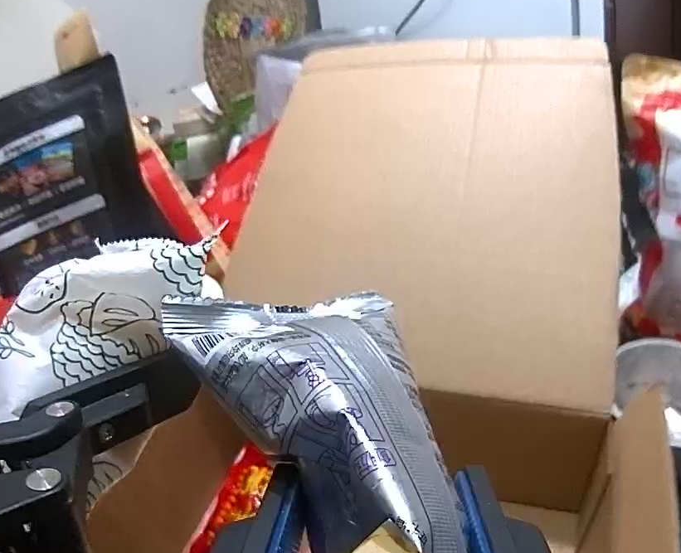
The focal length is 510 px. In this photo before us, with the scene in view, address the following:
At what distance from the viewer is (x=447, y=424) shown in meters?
0.253

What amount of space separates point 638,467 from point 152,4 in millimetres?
733

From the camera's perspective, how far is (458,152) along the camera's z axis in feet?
0.972

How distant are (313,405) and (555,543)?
23.0 cm

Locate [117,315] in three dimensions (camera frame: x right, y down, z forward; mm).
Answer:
(-59, 9, 125)

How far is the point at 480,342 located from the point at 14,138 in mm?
313

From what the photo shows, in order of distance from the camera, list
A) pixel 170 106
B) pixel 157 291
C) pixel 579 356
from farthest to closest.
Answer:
pixel 170 106 → pixel 579 356 → pixel 157 291

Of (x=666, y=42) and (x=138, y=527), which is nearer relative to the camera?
(x=138, y=527)

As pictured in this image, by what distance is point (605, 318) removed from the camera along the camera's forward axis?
9.03 inches

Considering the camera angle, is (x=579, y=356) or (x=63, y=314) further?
(x=579, y=356)

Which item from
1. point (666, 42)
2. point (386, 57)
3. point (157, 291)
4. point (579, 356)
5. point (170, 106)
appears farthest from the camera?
point (666, 42)

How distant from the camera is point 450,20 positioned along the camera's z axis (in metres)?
0.797

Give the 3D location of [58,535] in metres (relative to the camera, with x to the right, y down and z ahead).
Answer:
(-0.052, 0.044, 0.072)

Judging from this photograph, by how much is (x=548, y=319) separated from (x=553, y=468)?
0.082 metres

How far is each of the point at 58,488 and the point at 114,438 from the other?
0.037m

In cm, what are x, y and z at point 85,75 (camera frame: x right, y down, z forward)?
(-16.5, -13.4, 28.4)

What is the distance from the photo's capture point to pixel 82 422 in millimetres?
101

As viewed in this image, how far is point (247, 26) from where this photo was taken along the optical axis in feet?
1.774

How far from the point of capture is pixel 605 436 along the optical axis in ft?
0.700

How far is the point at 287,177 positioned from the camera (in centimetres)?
33.3

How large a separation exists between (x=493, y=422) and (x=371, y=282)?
10.0cm

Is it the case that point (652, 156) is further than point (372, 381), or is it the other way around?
point (652, 156)

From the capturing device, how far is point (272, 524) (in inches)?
3.38
